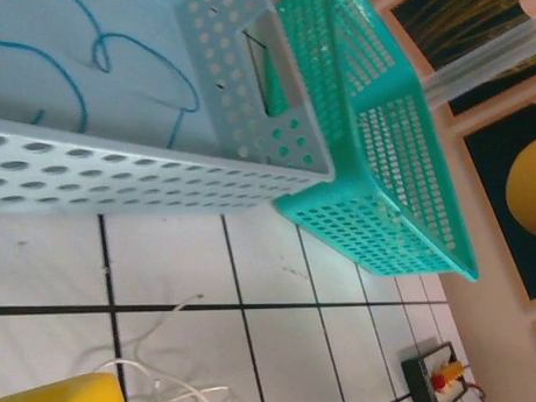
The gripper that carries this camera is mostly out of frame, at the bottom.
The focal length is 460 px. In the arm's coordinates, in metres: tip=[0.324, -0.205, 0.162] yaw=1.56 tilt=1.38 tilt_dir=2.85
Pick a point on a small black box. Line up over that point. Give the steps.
Small black box: at (424, 373)
Spot straight below the gripper: below the image
Error right in the image ~ 0.368 m
Error up in the image ~ 0.194 m
Image right, in the arm's axes = (cos(yaw), sin(yaw)) = (cos(1.56), sin(1.56)) = (0.011, 1.000)
Image up, in the arm's axes = (-sin(yaw), cos(yaw)) = (-1.000, 0.011)
Move = error right * image right + error up * image up = 0.368 * (0.011, 1.000) + 0.194 * (-1.000, 0.011) = (-0.190, 0.370) m
New position = tip + move = (0.324, -0.205) + (-0.190, 0.370) = (0.134, 0.165) m
Distance to move = sqrt((-0.190)**2 + 0.370**2) = 0.416 m
Already lined up (within 0.02 m)? 0.416 >= 0.02, so no
